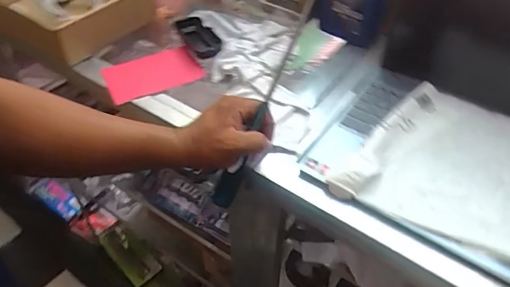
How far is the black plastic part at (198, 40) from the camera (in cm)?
72.5
